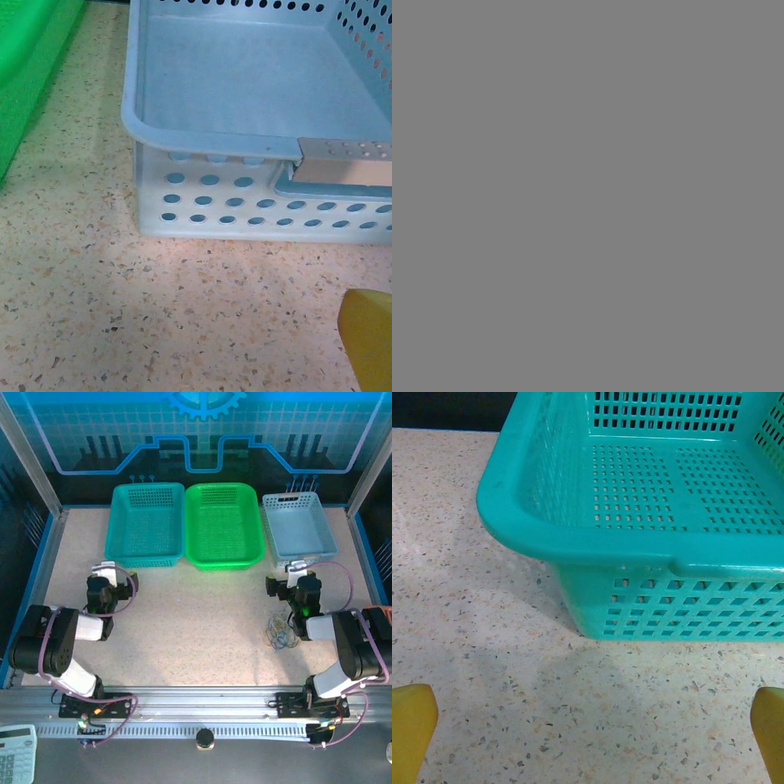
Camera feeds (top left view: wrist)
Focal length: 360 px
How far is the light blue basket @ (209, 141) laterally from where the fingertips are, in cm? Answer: right by 1.8 centimetres
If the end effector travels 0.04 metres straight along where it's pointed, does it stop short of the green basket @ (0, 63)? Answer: yes
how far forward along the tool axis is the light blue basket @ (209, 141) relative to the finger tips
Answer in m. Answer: 0.052 metres
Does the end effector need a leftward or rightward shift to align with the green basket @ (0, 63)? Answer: left
